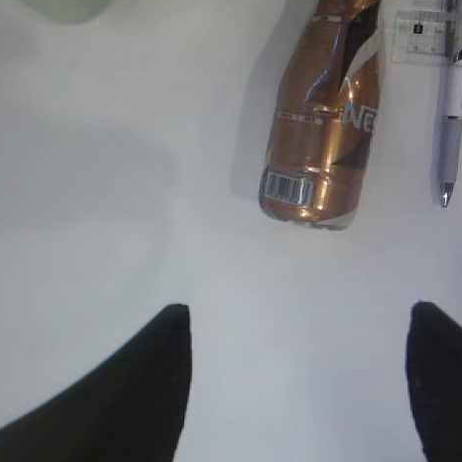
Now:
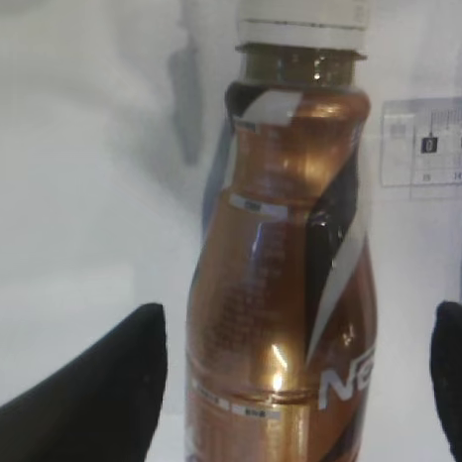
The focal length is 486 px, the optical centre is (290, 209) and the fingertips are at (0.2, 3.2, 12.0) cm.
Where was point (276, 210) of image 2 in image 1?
[334, 18]
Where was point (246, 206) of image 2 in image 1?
[321, 19]
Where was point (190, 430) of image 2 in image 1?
[270, 150]
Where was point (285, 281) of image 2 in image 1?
[334, 50]
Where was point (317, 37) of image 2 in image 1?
out of view
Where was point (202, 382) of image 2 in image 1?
[284, 110]
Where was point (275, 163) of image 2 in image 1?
out of view
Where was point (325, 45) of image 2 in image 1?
out of view
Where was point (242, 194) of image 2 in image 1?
[319, 14]
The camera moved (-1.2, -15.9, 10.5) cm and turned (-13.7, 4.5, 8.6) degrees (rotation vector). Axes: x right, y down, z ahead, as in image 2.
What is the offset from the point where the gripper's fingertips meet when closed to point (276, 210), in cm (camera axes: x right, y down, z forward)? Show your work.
In image 1: (334, 18)
Lens distortion: small
Corrected for the turn = (334, 18) rotated by (13.7, -4.5, -8.6) degrees = (257, -135)
Shift in y = -135 - 210 = -345 px
Pixels from centre = -135 - 209 = -344 px
Depth = (focal length × move down - pixels from centre × move ahead) / shift = (486 × (-15.9) - (-344) × 10.5) / (-345) = (-7727.4 - (-3612)) / (-345) = -4115.4 / (-345) = 11.9 cm
Right of the camera = (x - centre x) × depth / focal length = (276 - 290) × 11.9 / 486 = -0.3 cm
Down from the camera = (y - centre y) × depth / focal length = (210 - 209) × 11.9 / 486 = 0.0 cm
From the fingertips = (right, down, depth) - fingertips = (-0.3, 0.0, 11.9) - (0.2, 3.2, 12.0) = (-0.5, -3.2, -0.1) cm
Between the fingers? no
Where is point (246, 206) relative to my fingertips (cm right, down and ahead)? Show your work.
In image 1: (321, 19)
Lens distortion: small
Corrected for the turn = (321, 19) rotated by (13.7, -4.5, -8.6) degrees = (242, -132)
Shift in y = -132 - 206 = -338 px
Pixels from centre = -132 - 209 = -341 px
Depth = (focal length × move down - pixels from centre × move ahead) / shift = (486 × (-15.9) - (-341) × 10.5) / (-338) = (-7727.4 - (-3580.5)) / (-338) = -4146.9 / (-338) = 12.3 cm
Right of the camera = (x - centre x) × depth / focal length = (246 - 290) × 12.3 / 486 = -1.1 cm
Down from the camera = (y - centre y) × depth / focal length = (206 - 209) × 12.3 / 486 = -0.1 cm
From the fingertips = (right, down, depth) - fingertips = (-1.1, -0.1, 12.3) - (0.2, 3.2, 12.0) = (-1.3, -3.3, 0.3) cm
Between the fingers? no
